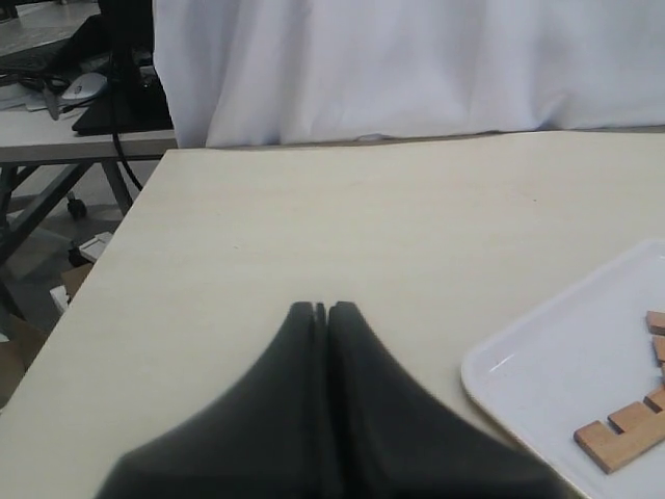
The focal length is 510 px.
Question: Estimate how far from the lens pixel column 242, row 369 is. (in centimeters)
Answer: 35cm

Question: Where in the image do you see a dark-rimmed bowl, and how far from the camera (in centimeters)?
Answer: not found

Question: Point to the mouse, then give the depth in centimeters.
Answer: column 83, row 85, 75cm

Question: In this picture, how far from the camera is pixel column 390, row 33 in centimeters?
Answer: 60cm

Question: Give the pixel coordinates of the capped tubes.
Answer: no capped tubes in this image

